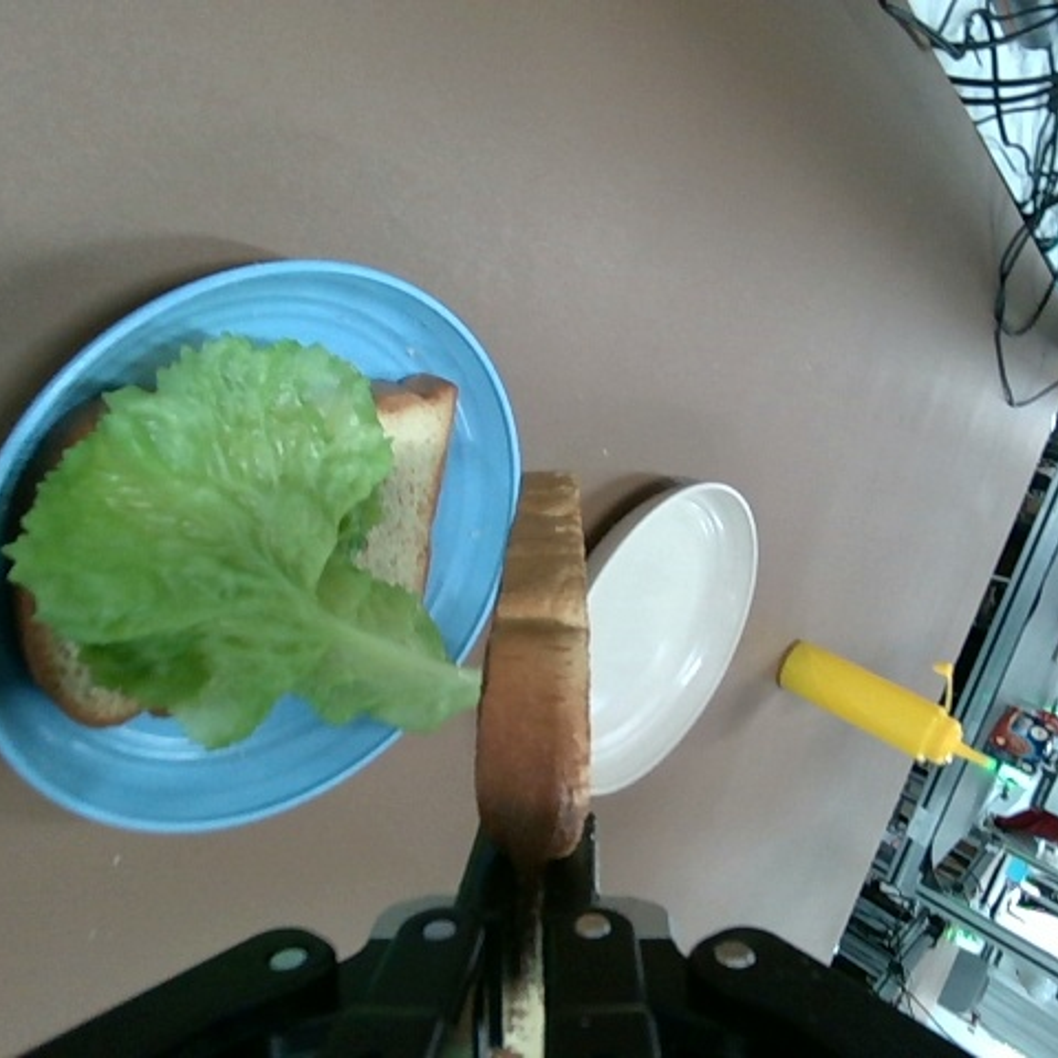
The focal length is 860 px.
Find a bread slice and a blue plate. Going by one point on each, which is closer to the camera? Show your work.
Bread slice: at (534, 706), depth ~ 13.7 cm
Blue plate: at (137, 776), depth ~ 28.4 cm
Depths: 13.7 < 28.4
Answer: bread slice
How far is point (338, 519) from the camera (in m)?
0.263
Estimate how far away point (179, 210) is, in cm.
24.4
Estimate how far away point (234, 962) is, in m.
0.109
